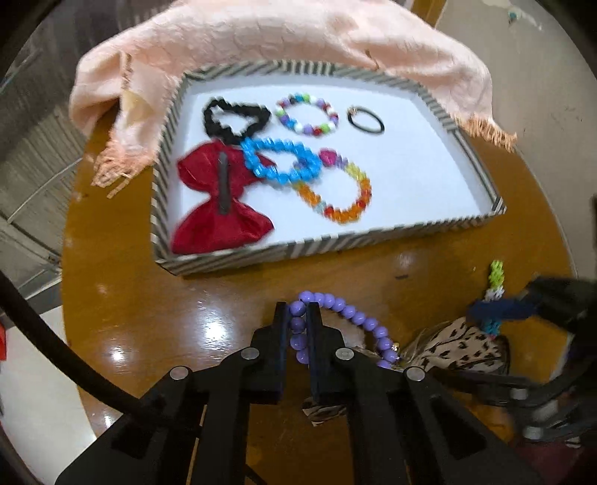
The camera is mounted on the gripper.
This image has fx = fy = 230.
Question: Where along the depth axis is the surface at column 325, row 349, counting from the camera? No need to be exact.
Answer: ~8 centimetres

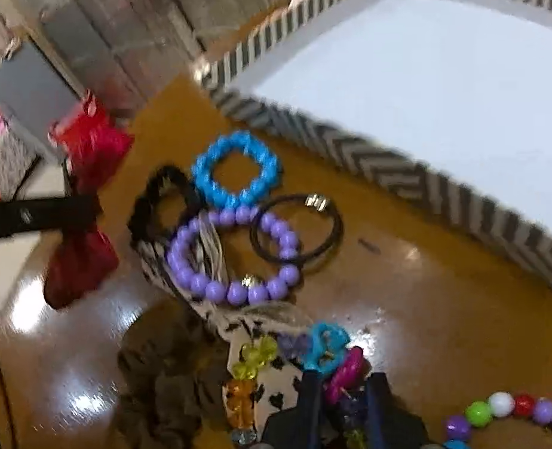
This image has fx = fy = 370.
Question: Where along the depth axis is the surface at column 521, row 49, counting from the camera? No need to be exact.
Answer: ~20 centimetres

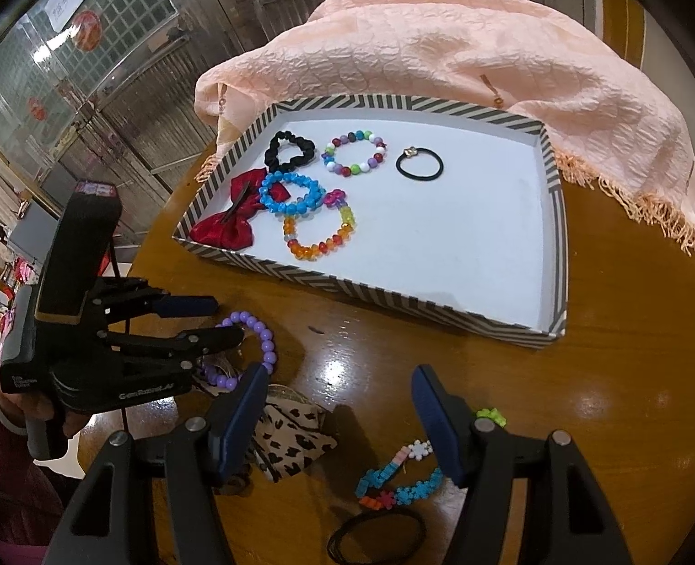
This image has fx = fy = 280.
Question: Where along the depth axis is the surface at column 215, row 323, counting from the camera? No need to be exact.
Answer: ~22 centimetres

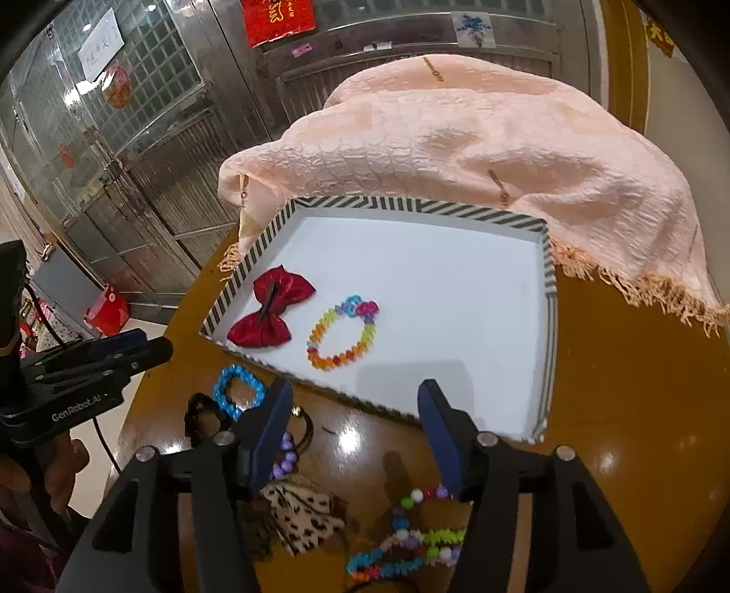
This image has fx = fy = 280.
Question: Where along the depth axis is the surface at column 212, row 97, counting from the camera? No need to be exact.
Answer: ~51 centimetres

